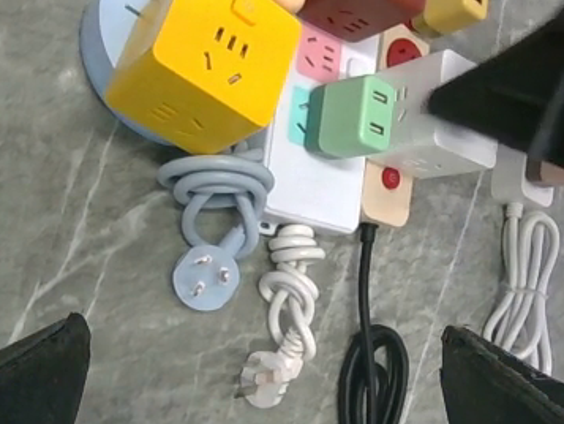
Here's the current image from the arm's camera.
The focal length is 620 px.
Which way in the image should the yellow cube adaptor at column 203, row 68 be dragged so it ends up nearer the red button at column 392, row 179, right or left? Answer in JSON. Answer: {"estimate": "right"}
Which of the red button at column 392, row 179 or the yellow cube adaptor would a ball rolled straight from the camera at constant speed hit first, if aimed at each in turn? Answer in JSON. Answer: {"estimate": "the yellow cube adaptor"}
Does moving the red button at column 392, row 179 a short way to the left in the image take it farther from the yellow cube adaptor? Answer in JSON. Answer: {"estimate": "no"}
If the camera may only move in a straight line, which of the yellow cube adaptor or the red button at column 392, row 179 is the longer trip to bump? Answer in JSON. Answer: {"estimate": "the red button"}
